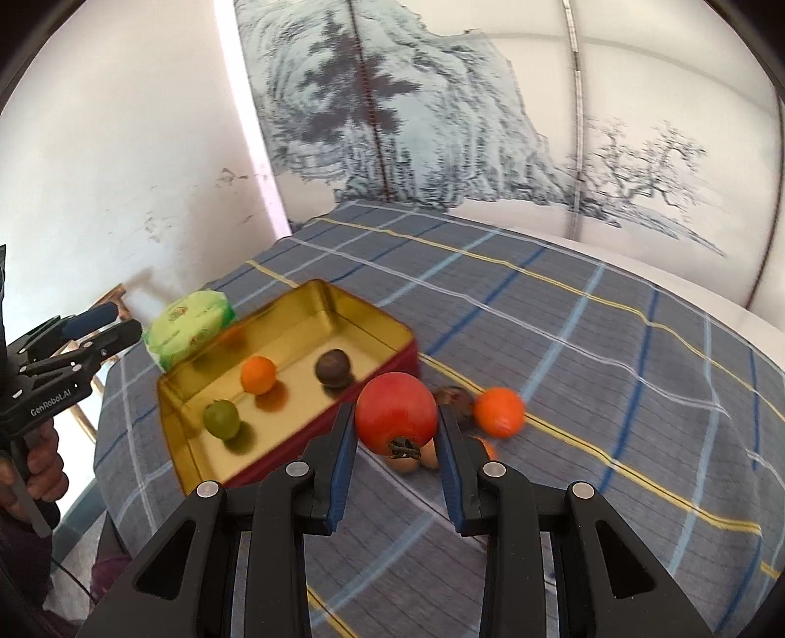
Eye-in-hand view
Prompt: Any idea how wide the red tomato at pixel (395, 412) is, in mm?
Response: 30 millimetres

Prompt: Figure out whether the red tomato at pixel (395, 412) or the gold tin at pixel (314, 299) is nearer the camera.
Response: The red tomato

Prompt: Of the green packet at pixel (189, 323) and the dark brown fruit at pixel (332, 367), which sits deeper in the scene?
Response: The green packet

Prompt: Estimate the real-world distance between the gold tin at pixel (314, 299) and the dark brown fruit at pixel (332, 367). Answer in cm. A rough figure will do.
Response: 13 centimetres

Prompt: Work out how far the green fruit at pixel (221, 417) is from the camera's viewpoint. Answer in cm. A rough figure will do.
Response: 24 centimetres

